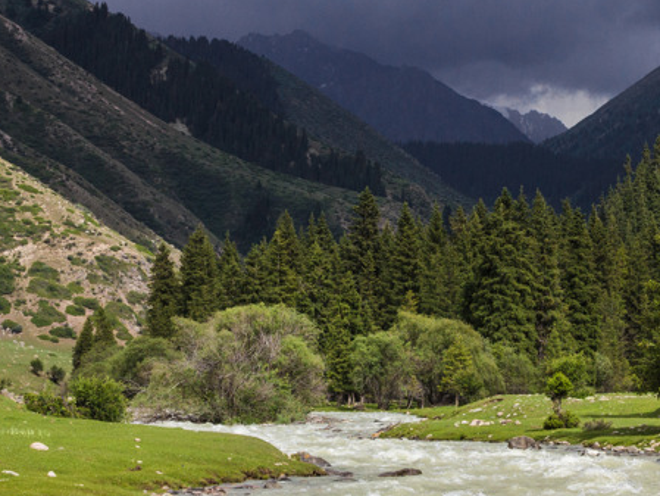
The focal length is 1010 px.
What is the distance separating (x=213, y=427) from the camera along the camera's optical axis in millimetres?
80383

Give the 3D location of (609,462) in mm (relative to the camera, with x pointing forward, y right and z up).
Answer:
(48242, 13724, -10591)

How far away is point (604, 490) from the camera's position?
37.0m

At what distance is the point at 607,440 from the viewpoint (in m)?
59.3

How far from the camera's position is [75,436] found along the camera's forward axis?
4772cm

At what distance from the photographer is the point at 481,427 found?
75.1m

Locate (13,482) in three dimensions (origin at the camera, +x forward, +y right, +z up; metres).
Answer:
(37.62, -10.55, -8.01)

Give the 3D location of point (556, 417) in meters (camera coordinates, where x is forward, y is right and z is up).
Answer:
(70.55, 16.17, -12.09)

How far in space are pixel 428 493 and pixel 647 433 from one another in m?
25.1

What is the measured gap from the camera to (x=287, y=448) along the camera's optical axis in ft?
211

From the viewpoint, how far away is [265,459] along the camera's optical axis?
5061cm

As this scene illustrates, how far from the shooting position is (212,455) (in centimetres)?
4844

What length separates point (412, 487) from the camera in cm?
4209
